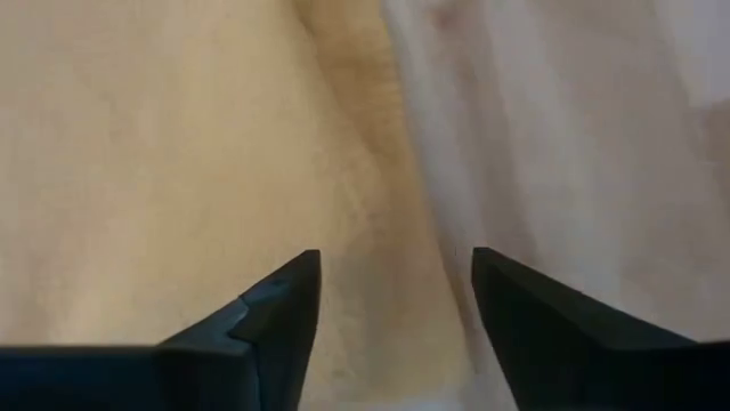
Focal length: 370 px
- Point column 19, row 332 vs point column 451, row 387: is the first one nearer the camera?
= No
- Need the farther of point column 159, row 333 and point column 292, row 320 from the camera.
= point column 159, row 333
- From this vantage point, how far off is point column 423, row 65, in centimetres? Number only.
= 16.3
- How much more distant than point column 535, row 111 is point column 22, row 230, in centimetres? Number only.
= 2.6
